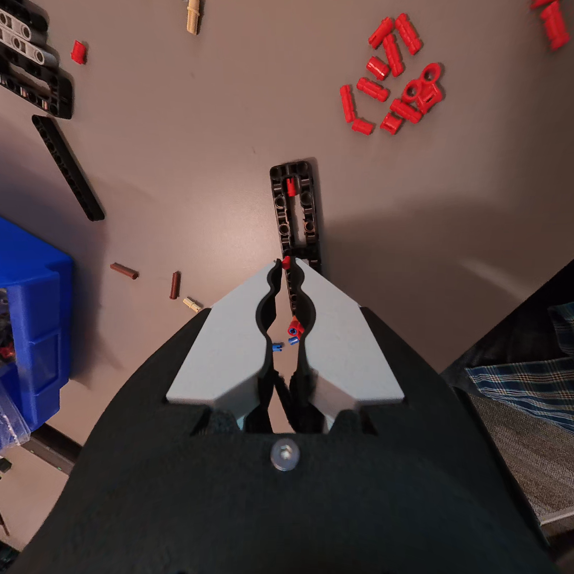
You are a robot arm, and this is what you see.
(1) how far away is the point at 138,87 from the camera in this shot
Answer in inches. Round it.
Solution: The camera is 6 inches from the point at 138,87.
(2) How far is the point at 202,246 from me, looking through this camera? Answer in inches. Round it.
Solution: 7 inches from the camera.
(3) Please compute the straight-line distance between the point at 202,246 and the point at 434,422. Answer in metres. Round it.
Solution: The distance is about 0.17 metres.
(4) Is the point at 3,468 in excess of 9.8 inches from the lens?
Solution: yes
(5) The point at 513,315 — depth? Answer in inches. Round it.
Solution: Somewhere near 9 inches.
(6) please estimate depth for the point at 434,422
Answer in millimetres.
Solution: Around 58 millimetres.
